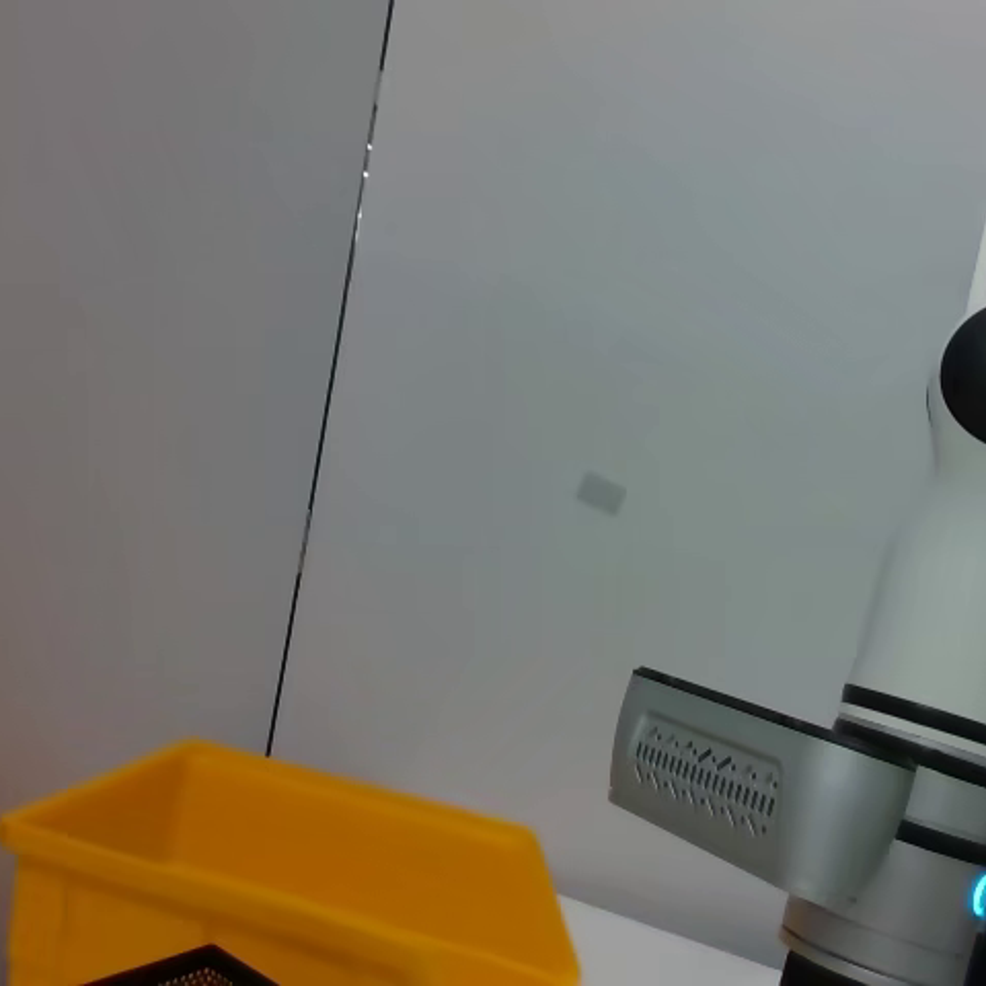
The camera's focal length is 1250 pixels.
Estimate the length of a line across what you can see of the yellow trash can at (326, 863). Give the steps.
Actual span: about 21.9 cm
Endpoints: (19, 863), (543, 863)
Span in the image = 543 - 19 = 524 px
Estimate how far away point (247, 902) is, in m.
0.466
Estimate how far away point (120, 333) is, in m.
0.632
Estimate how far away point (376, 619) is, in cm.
85.6
